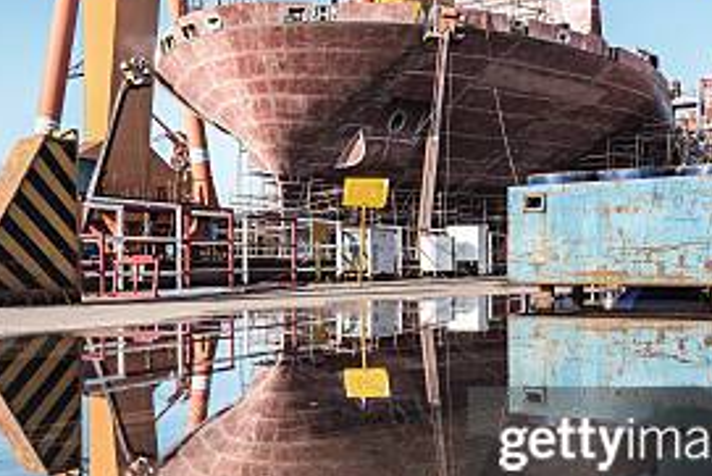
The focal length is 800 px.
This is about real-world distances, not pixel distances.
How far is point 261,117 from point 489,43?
5.13 metres

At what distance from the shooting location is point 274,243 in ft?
67.4

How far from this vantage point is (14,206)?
8.04 meters

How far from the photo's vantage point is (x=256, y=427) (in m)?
2.59

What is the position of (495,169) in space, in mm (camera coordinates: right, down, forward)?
(3586, -1734, 21224)

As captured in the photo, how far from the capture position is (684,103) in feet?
100

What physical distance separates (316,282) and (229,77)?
190 inches

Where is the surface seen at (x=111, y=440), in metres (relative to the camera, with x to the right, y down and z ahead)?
(-0.75, 0.62, 2.40)

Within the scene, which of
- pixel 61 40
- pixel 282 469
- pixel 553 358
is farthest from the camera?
pixel 61 40

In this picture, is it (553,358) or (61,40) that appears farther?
(61,40)

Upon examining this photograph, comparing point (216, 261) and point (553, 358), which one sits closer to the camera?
point (553, 358)

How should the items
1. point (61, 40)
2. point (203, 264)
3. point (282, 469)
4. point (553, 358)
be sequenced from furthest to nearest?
point (203, 264)
point (61, 40)
point (553, 358)
point (282, 469)

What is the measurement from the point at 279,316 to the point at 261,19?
425 inches

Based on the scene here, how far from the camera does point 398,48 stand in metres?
16.8

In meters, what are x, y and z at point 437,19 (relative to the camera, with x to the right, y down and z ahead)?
(1.60, -4.32, 16.44)

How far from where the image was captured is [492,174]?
2139 cm

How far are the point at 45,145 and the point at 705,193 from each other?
671 cm

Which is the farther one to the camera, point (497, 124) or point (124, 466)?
point (497, 124)

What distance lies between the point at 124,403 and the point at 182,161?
1856 cm

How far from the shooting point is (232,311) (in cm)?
787

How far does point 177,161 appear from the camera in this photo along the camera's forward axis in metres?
21.2

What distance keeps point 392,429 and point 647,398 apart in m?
1.06

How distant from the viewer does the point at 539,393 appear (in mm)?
3155
